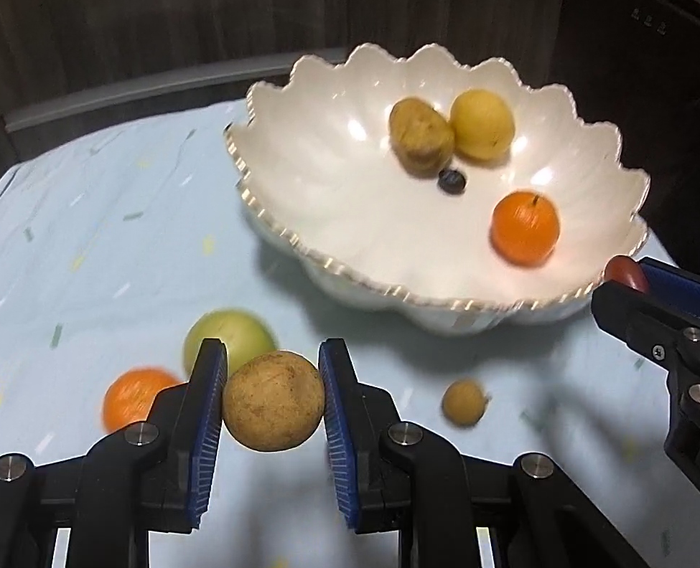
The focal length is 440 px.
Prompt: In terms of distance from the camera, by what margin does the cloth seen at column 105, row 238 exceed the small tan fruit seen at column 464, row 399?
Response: 0.071 m

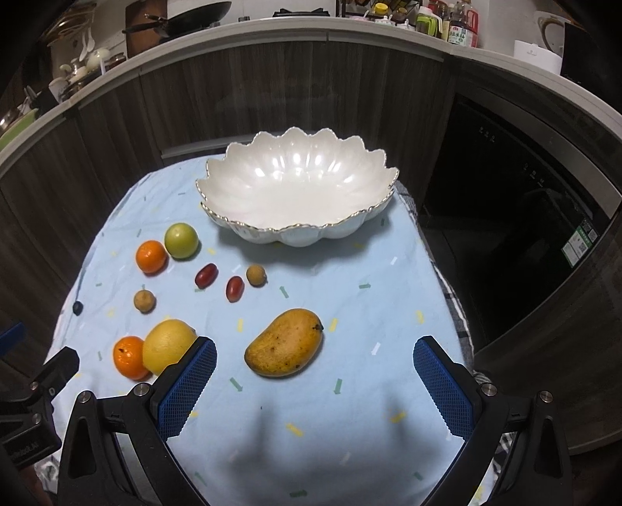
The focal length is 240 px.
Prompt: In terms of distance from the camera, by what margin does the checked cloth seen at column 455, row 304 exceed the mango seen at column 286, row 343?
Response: 0.060 m

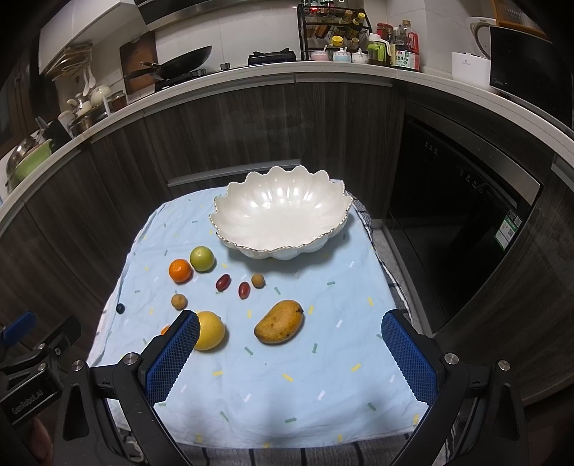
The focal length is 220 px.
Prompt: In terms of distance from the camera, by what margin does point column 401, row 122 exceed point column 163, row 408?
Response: 0.438 m

